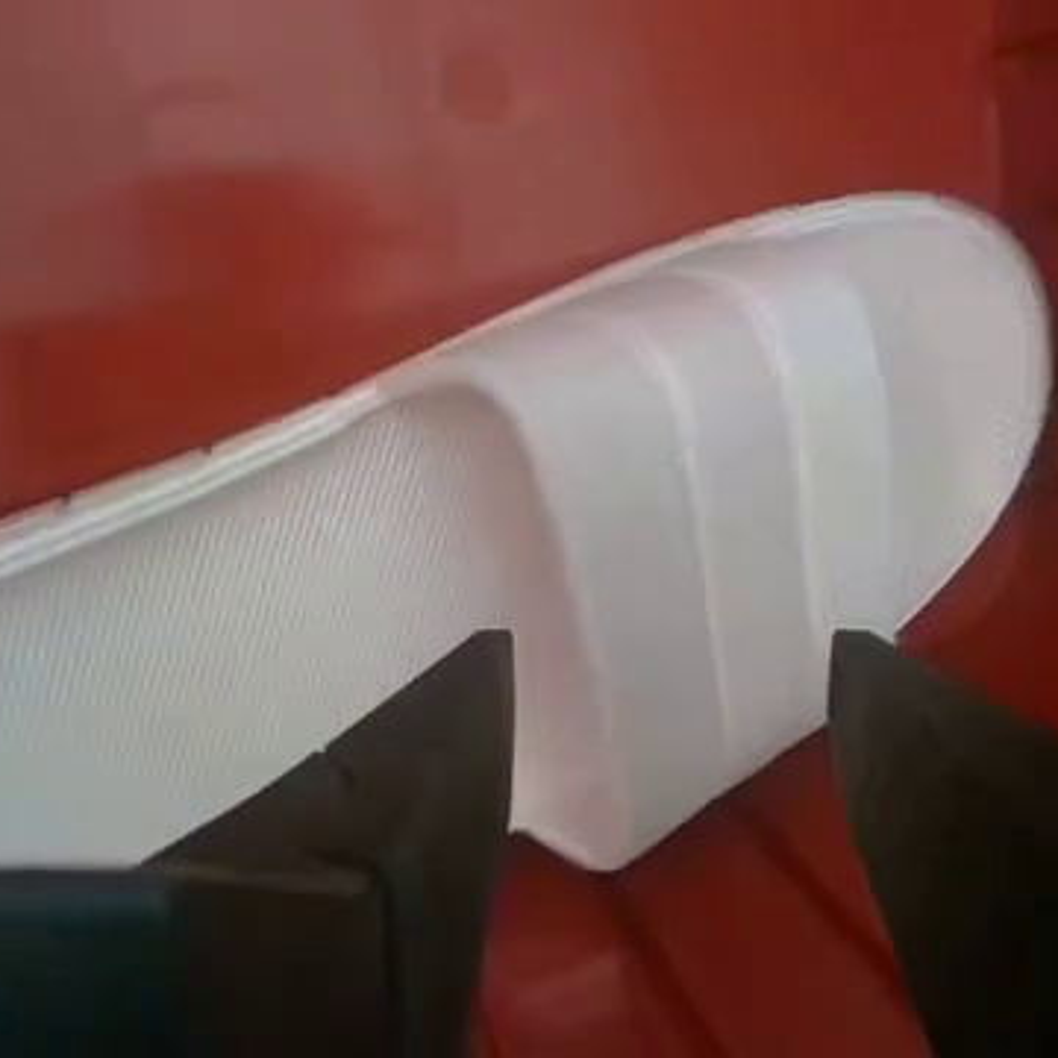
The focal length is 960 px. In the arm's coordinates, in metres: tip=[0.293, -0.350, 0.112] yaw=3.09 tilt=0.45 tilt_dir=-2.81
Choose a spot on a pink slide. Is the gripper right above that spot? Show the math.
Pink slide: at (477, 589)
Going straight down, the gripper lands at: (479, 574)
Error right in the picture ~ 0.001 m
Error up in the picture ~ -0.003 m
Picture right, in the arm's axes = (cos(yaw), sin(yaw)) = (cos(3.09), sin(3.09)) = (-0.999, 0.052)
Picture up, in the arm's axes = (-sin(yaw), cos(yaw)) = (-0.052, -0.999)
Move = error right * picture right + error up * picture up = 0.001 * (-0.999, 0.052) + (-0.003) * (-0.052, -0.999) = (-0.001, 0.003) m
New position = tip + move = (0.293, -0.350) + (-0.001, 0.003) = (0.292, -0.347) m
Length of the move = sqrt((-0.001)**2 + 0.003**2) = 0.003 m
Lined up (within 0.02 m)? 0.003 < 0.02, so yes
